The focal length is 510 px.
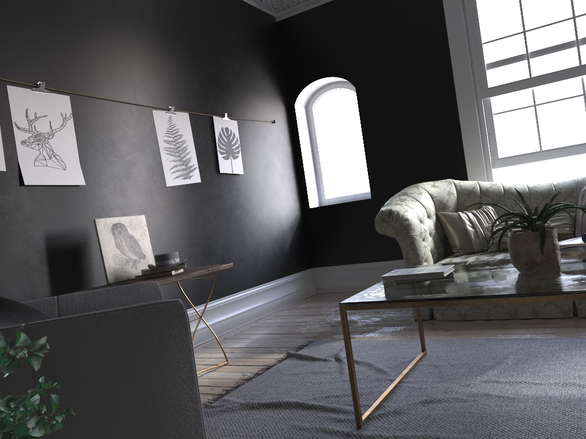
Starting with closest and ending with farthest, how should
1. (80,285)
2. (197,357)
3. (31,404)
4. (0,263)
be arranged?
(31,404) < (0,263) < (80,285) < (197,357)

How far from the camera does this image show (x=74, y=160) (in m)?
3.58

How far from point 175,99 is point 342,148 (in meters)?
2.53

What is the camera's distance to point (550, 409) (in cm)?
214

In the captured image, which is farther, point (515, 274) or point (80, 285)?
point (80, 285)

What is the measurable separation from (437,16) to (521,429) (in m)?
4.64

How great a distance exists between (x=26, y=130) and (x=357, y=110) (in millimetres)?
4035

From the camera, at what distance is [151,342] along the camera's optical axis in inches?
48.7

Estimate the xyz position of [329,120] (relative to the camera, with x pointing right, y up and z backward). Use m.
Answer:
(0.47, 1.40, -6.52)

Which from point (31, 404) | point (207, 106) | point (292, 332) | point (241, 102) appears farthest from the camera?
point (241, 102)

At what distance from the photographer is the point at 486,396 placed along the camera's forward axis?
2372mm

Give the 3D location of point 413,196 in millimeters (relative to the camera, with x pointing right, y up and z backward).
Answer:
(1071, 296, -4510)

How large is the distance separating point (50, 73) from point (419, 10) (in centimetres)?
388

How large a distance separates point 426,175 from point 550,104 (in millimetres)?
1386

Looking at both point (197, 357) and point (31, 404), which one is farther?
point (197, 357)

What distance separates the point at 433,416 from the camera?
2.24 meters

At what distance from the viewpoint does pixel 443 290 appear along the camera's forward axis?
7.05 ft

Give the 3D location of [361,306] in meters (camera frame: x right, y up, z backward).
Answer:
(0.29, -0.33, -2.17)

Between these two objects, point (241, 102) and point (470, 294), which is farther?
point (241, 102)

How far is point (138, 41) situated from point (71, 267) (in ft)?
6.64

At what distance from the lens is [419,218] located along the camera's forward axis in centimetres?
431

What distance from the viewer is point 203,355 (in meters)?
4.01

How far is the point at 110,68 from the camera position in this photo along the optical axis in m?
3.97
